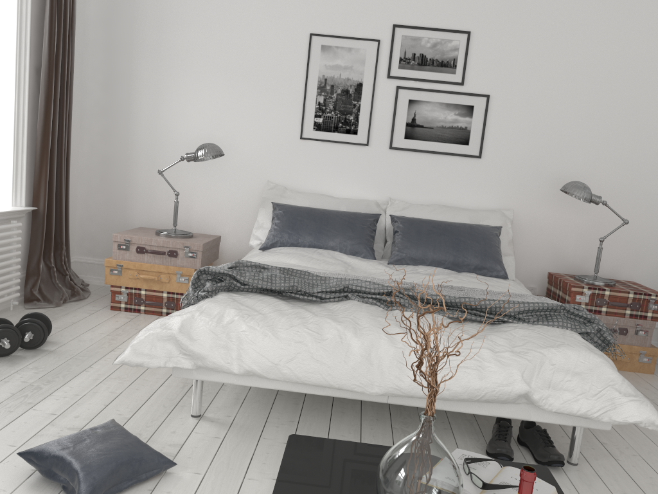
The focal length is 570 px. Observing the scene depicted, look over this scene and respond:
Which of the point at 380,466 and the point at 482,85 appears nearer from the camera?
the point at 380,466

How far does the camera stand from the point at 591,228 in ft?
14.7

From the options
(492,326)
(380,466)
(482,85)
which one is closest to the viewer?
(380,466)

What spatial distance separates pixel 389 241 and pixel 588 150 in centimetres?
172

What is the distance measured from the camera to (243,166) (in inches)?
181

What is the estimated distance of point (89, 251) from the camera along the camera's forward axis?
476 cm

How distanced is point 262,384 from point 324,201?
2121 millimetres

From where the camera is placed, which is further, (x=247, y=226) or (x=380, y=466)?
(x=247, y=226)

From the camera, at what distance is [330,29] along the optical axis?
14.5ft

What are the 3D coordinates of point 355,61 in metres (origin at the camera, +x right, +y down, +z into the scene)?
(0.21, -1.44, 4.43)

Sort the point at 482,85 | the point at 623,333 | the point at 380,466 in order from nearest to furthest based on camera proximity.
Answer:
the point at 380,466
the point at 623,333
the point at 482,85

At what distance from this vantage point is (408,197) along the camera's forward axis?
454cm

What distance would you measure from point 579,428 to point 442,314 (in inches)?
29.6

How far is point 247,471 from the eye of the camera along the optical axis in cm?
216

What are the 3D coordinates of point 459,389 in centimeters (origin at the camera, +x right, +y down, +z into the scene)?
(52, 57, 227)

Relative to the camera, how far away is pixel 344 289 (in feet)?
9.24

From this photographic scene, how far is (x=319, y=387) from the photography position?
2412 millimetres

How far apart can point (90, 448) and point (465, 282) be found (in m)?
2.23

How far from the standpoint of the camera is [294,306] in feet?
8.73

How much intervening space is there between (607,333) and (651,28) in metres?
2.85

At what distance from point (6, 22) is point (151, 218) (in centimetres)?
169

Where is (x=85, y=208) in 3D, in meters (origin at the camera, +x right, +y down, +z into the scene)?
(-2.02, -0.32, 4.72)

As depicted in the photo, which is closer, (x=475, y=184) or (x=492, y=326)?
(x=492, y=326)
